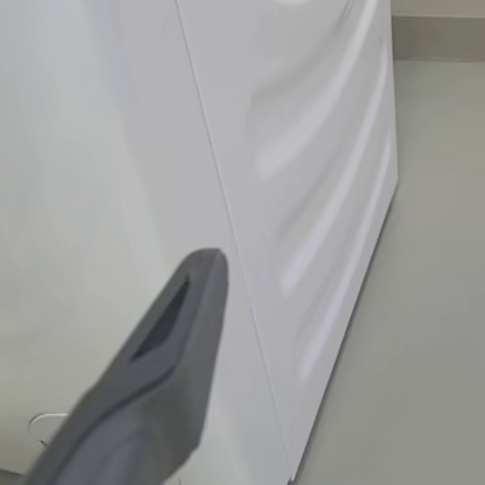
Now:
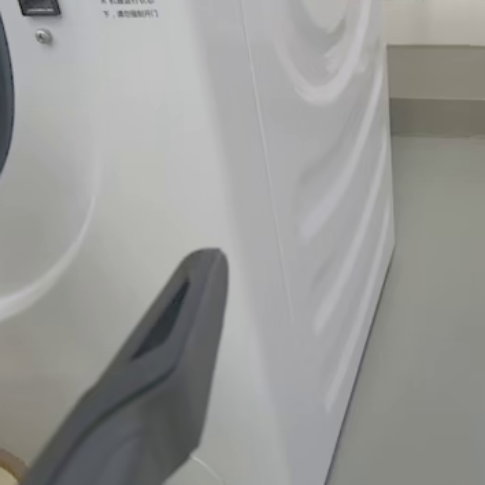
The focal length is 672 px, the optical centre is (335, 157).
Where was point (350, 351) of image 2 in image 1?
[336, 307]
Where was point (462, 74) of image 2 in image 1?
out of view
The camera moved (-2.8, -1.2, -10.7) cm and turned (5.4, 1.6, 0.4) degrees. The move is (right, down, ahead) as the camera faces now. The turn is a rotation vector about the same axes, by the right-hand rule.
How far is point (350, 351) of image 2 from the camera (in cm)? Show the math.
Match in image 1: (336, 307)
Lens distortion: small
With the camera's turn undone = (336, 307) rotated by (-5.4, -1.6, -0.4) degrees = (318, 375)
Shift in x = 318 − 350 = -32 px
Pixels from centre = 318 − 335 = -17 px
Depth = (focal length × move right − pixels from centre × move ahead) / shift = (672 × (-2.8) − (-17) × (-10.7)) / (-32) = (-1881.6 − 181.9) / (-32) = -2063.5 / (-32) = 64.5 cm
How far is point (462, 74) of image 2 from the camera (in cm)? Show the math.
Match in image 1: out of view, so can't triangulate
Depth by eye ≈ 109.3 cm
